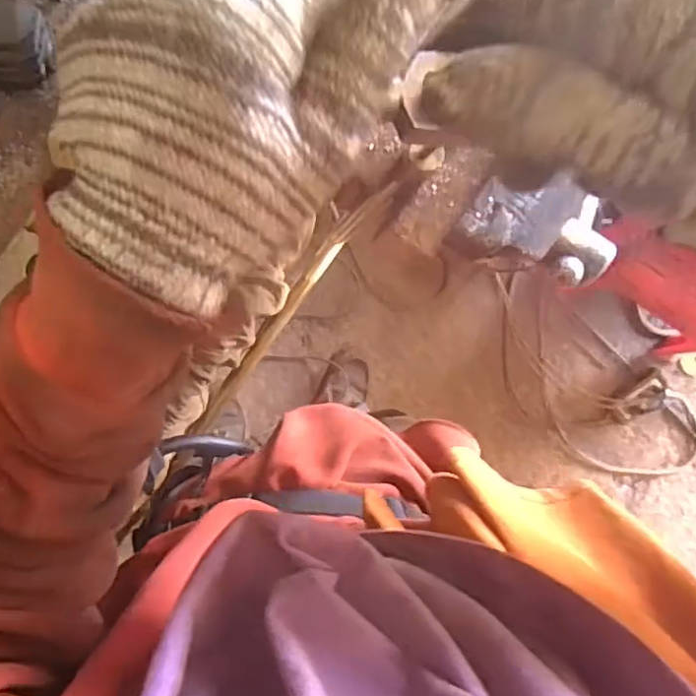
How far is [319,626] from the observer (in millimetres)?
219

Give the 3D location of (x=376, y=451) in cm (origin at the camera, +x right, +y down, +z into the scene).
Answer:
(1.8, 7.9, 48.2)

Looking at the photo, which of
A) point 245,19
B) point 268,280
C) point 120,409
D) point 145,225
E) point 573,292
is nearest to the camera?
point 245,19

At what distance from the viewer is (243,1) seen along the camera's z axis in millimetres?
156

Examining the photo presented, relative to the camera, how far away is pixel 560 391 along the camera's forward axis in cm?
141.5

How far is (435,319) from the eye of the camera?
4.492ft

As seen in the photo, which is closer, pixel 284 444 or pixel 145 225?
pixel 145 225

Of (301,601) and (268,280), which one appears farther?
(268,280)

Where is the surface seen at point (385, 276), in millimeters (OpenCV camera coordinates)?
(70, -159, 1341)

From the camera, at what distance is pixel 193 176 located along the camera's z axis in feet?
0.574

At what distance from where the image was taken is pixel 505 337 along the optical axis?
138.6 centimetres

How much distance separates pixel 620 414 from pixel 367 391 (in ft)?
1.818

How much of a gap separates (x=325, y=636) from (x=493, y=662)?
5.4cm

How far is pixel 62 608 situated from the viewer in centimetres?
25.3

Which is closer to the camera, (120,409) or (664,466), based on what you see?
(120,409)

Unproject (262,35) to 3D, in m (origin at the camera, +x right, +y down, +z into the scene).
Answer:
(-0.024, -0.087, 0.161)

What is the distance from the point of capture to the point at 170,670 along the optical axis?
190 mm

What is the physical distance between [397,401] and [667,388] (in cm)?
56.7

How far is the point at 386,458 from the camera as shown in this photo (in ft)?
1.572

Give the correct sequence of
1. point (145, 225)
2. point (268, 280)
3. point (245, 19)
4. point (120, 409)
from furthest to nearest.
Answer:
1. point (268, 280)
2. point (120, 409)
3. point (145, 225)
4. point (245, 19)

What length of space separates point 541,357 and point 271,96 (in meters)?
1.304

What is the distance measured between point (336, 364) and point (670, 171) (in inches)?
44.61
